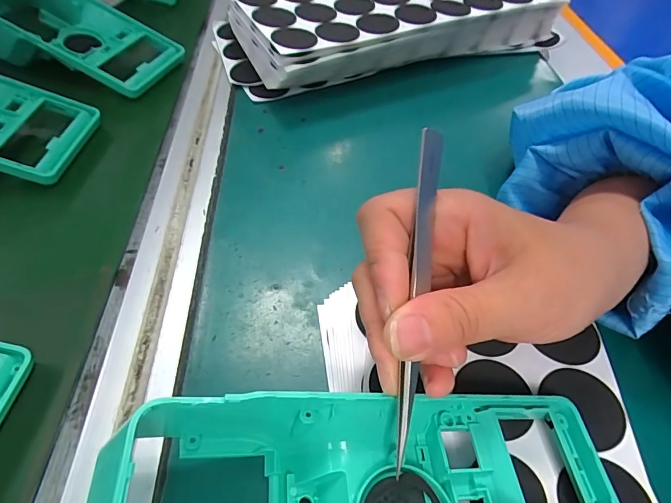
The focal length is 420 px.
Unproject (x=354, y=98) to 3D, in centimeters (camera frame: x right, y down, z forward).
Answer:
(1.6, -13.2, 36.0)

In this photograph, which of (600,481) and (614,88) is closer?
(600,481)

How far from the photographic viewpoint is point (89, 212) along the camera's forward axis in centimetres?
36.9

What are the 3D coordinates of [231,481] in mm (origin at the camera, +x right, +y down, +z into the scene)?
(-42, 93, 168)

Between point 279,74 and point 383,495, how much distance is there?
0.932ft

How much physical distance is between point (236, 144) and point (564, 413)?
0.848 ft

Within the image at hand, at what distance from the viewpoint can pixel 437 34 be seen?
1.182 ft

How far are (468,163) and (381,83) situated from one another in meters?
0.123

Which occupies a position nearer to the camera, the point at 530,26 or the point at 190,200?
the point at 190,200

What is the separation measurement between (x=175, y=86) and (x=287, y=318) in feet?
0.942

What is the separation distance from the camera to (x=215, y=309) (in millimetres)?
219

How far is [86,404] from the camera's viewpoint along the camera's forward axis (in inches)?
7.67

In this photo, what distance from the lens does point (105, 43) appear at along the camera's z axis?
1.218 feet

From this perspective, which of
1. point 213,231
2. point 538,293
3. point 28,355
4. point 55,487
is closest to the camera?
point 538,293

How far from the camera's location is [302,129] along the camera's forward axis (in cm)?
32.5

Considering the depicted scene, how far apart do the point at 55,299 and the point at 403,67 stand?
0.382 metres

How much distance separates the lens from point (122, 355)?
0.667ft

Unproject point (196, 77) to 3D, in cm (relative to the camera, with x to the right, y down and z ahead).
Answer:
(-12.3, -15.5, 36.9)

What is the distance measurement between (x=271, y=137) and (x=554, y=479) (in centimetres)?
26.7

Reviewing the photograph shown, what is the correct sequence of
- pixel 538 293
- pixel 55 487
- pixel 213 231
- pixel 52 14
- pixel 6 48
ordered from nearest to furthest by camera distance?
pixel 538 293
pixel 55 487
pixel 213 231
pixel 6 48
pixel 52 14

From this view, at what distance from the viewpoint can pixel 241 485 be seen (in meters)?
0.168

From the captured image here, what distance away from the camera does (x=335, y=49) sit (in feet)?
1.041

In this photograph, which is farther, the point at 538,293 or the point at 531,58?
the point at 531,58
